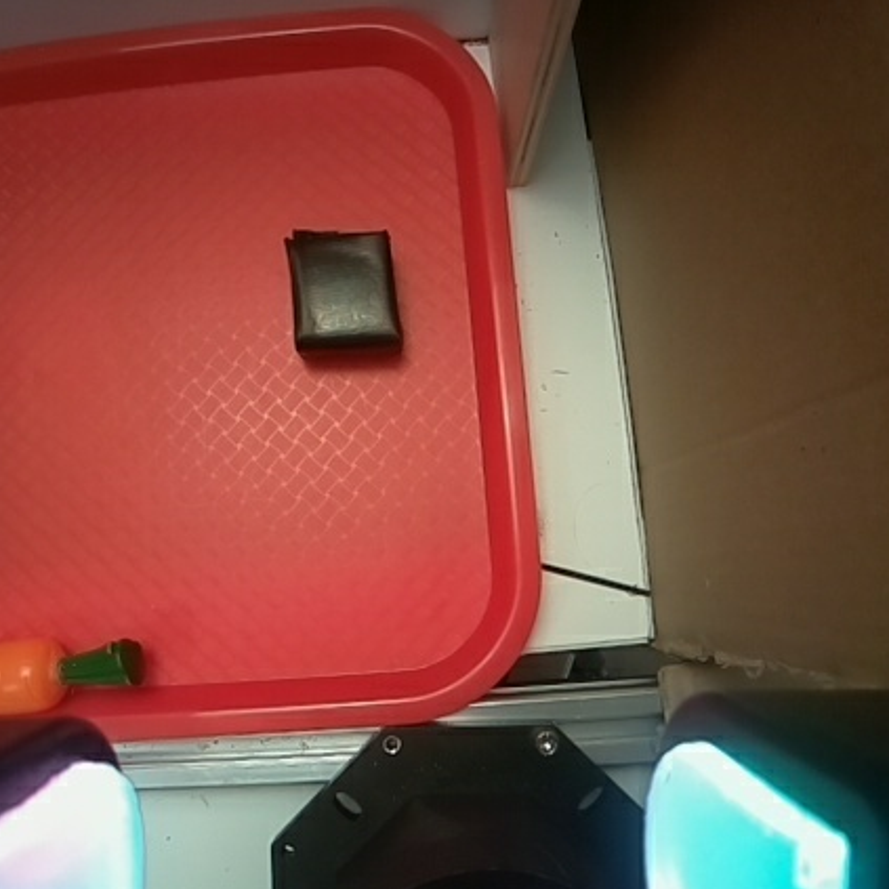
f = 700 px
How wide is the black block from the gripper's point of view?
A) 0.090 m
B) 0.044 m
B) 0.044 m

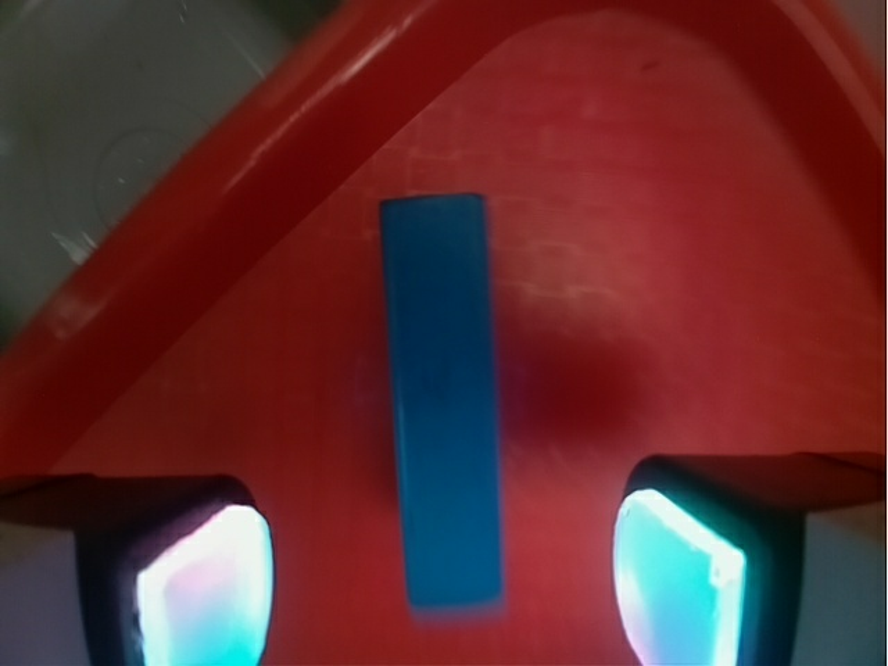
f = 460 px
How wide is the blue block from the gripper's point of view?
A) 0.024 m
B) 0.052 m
A) 0.024 m

